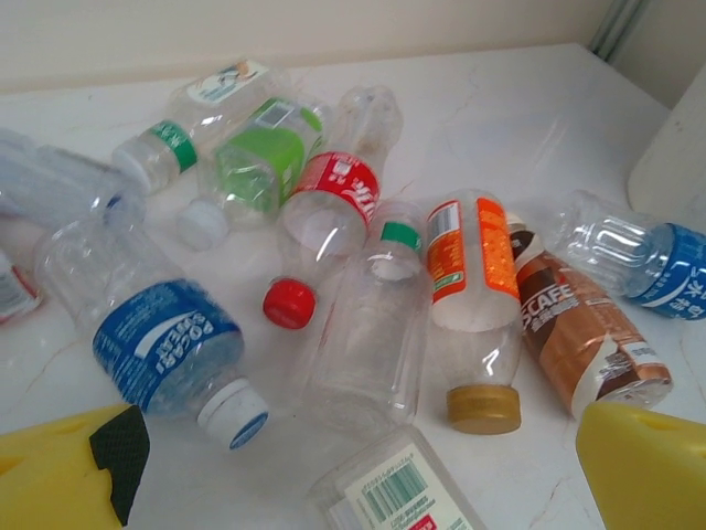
Scanning the image from left to right, is the blue-labelled bottle @ (168,345) passed before the red cap @ (290,298)?
1) no
2) yes
2

If a visual-servo error is the red cap @ (290,298)'s pixel position minus the blue-labelled bottle @ (168,345)'s, does the x part of that error point right or left?
1) right
2) left
1

Suppose a camera move to centre the white-labelled bottle @ (204,110) is too small. Which side of centre will the white-labelled bottle @ (204,110) still be on, right or left?
1) left
2) right
1

